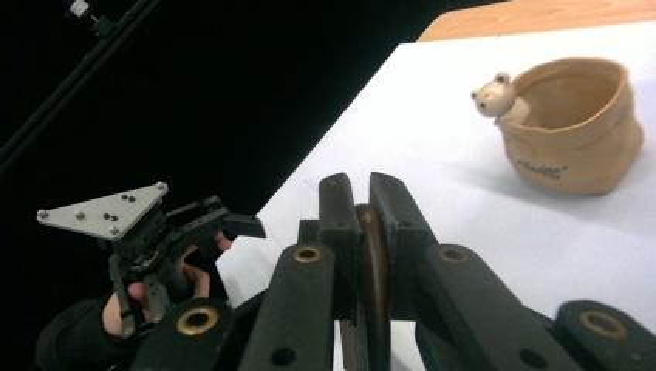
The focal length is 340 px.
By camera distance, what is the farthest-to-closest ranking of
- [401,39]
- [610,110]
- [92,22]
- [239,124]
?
[401,39] > [239,124] > [92,22] > [610,110]

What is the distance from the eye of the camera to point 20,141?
901 millimetres

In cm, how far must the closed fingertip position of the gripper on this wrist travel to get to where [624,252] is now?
21.4

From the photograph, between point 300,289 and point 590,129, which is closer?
point 300,289

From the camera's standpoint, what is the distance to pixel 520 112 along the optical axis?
0.236 meters

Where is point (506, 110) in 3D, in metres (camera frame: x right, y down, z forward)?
(0.127, -0.053, 0.237)

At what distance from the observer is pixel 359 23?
1.273 metres

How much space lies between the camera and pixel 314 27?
46.97 inches

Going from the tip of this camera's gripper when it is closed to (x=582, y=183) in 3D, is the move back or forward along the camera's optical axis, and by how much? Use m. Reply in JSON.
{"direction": "forward", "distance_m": 0.124}

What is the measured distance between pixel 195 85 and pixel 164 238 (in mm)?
870

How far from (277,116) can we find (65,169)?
0.659 metres

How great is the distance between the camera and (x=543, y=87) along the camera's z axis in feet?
0.856

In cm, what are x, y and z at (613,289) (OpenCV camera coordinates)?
(17.9, 6.6, 20.9)

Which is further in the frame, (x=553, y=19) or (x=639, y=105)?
(x=553, y=19)

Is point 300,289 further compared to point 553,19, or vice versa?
point 553,19

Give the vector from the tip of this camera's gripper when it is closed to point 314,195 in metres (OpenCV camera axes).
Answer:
(-0.027, 0.009, 0.382)

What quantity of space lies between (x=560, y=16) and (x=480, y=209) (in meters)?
0.292

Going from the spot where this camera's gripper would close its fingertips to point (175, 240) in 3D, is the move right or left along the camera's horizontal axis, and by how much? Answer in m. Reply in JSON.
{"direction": "left", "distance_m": 0.149}

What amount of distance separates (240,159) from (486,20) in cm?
89.6

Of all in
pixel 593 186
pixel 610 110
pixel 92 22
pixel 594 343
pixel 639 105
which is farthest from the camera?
pixel 92 22

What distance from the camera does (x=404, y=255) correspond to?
0.079 meters

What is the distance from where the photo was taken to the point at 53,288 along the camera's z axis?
3.397ft

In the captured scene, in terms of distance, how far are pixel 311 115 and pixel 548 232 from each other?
1094 millimetres

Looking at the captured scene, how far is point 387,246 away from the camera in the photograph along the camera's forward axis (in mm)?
84

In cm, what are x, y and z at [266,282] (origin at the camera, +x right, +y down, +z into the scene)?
(-8.1, 13.0, 44.8)

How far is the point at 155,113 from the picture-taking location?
3.363 feet

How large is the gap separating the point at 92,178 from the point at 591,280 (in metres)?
1.171
